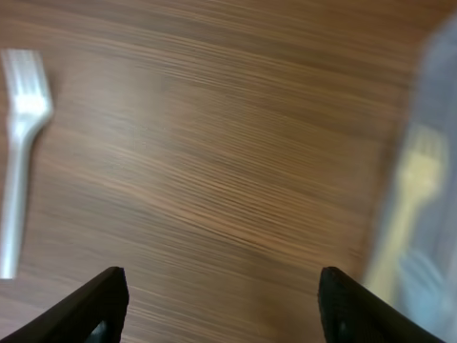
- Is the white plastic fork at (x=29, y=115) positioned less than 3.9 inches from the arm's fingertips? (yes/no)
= no
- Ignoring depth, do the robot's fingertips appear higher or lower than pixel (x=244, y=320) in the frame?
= higher
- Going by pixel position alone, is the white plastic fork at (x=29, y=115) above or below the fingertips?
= above
